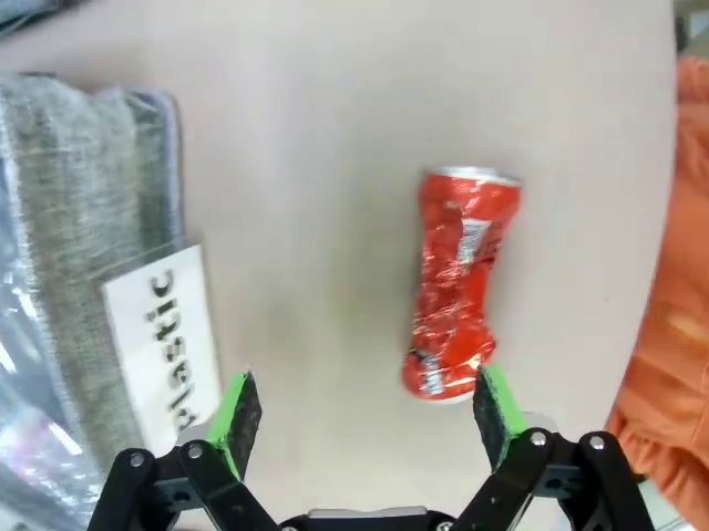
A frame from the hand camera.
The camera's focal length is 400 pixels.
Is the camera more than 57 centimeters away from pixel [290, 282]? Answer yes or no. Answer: no
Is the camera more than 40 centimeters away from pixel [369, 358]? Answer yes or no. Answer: no
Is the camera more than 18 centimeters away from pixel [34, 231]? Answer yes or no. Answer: no
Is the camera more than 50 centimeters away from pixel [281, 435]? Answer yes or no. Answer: no
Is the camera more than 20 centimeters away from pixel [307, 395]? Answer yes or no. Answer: yes
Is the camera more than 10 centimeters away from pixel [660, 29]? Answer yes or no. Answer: yes
